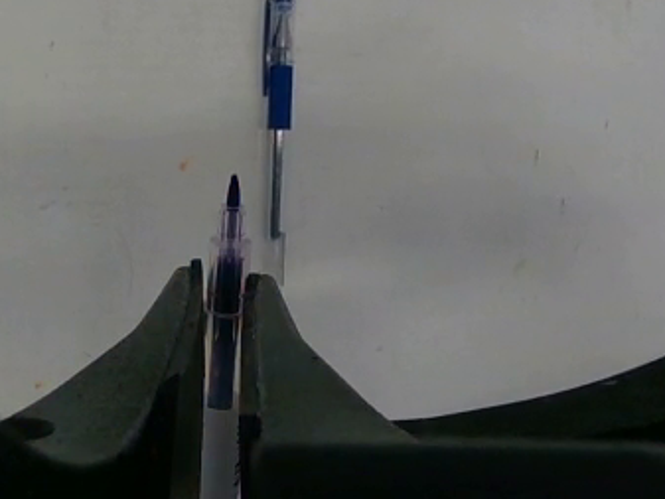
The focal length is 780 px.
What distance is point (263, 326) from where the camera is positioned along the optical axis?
11.1 centimetres

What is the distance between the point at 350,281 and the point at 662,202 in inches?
9.69

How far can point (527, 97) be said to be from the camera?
1.448ft

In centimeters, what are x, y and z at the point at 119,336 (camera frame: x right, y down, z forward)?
(-9.1, 3.7, 32.6)

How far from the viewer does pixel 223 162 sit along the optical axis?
1.124ft

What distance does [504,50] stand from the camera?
0.427 meters

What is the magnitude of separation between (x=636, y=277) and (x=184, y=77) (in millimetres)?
329

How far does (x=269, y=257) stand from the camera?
0.361 metres

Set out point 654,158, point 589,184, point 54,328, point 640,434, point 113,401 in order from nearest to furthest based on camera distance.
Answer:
point 113,401 → point 640,434 → point 54,328 → point 589,184 → point 654,158

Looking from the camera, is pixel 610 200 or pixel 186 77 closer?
pixel 186 77

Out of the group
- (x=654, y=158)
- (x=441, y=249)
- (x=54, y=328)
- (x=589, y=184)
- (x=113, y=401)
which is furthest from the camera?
(x=654, y=158)

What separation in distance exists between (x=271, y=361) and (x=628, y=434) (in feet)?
0.332

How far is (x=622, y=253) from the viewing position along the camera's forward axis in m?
0.502

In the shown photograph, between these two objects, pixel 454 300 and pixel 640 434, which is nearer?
pixel 640 434

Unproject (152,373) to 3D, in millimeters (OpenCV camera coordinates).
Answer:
(-22, 15, 92)

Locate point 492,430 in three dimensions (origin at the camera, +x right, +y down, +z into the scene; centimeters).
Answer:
(3.5, 3.9, 17.6)

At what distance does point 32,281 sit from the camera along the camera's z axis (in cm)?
30.3

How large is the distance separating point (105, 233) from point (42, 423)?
0.830ft

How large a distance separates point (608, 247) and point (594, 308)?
3.9 centimetres

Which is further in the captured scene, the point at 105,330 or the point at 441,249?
the point at 441,249

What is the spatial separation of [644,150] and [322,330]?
0.840 ft

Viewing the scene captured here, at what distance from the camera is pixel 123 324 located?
1.070 ft

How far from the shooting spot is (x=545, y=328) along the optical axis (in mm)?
471
